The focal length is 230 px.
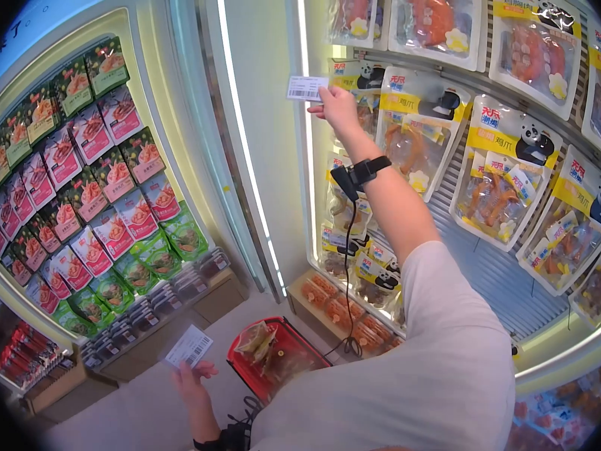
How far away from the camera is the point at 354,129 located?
0.375 m

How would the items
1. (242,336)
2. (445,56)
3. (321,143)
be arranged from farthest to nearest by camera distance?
(242,336), (321,143), (445,56)

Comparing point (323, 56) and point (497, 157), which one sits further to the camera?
point (323, 56)

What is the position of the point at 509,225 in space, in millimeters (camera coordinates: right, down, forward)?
(440, 4, 340)

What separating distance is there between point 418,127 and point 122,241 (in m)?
1.329

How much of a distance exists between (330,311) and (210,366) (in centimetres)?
84.8

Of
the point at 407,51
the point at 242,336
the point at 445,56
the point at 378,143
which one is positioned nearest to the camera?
the point at 445,56

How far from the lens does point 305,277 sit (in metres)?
1.254

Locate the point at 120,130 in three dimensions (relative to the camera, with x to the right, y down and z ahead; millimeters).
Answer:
(-788, -404, 717)

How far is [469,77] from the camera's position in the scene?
350 mm

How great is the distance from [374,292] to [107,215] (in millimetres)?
1329

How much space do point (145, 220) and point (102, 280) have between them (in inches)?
20.17

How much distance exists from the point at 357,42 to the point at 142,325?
170.6cm

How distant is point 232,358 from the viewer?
1.027 metres

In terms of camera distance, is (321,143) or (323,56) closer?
(323,56)

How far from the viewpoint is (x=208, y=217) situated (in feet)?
5.084

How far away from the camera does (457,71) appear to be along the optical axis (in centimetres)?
36.4

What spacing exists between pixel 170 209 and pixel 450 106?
4.213 feet

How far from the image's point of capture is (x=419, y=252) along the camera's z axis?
30.1cm

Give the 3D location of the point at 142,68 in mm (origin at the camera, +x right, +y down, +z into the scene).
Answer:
(-656, -633, 610)

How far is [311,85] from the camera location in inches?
16.28

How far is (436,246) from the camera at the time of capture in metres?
0.293
